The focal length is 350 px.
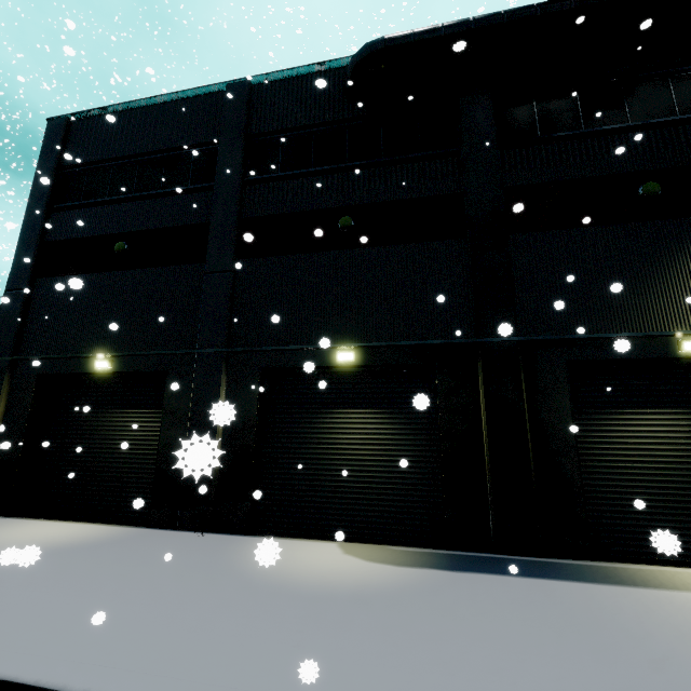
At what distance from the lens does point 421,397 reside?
317 cm

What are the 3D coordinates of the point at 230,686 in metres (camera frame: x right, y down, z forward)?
(-1.23, 3.64, 3.69)

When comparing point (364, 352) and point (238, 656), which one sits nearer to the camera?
point (238, 656)

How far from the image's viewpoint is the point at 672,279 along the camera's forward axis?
839 cm

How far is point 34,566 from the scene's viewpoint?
6.82m

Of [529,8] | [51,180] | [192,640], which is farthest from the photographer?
[51,180]

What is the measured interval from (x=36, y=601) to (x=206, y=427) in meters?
4.72

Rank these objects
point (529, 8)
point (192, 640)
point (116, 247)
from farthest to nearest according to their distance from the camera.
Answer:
1. point (116, 247)
2. point (529, 8)
3. point (192, 640)

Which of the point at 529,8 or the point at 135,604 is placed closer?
the point at 135,604

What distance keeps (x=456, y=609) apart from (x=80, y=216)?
1641 centimetres

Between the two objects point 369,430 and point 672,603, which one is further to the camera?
point 369,430

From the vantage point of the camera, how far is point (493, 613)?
17.0ft

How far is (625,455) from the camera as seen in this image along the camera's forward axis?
8.05m

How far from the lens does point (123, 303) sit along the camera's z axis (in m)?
11.5

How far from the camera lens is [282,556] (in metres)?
7.42

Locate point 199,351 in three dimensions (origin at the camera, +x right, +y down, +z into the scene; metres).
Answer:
(-4.34, 0.18, 10.26)

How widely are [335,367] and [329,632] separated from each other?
6.10 metres

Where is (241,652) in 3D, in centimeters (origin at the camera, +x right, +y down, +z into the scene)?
(-128, 378, 425)

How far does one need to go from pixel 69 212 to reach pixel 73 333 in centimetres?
495

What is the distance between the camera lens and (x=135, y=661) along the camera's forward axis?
409cm

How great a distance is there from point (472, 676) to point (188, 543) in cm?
678

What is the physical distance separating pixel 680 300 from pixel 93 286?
17168 millimetres

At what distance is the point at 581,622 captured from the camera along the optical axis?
500cm
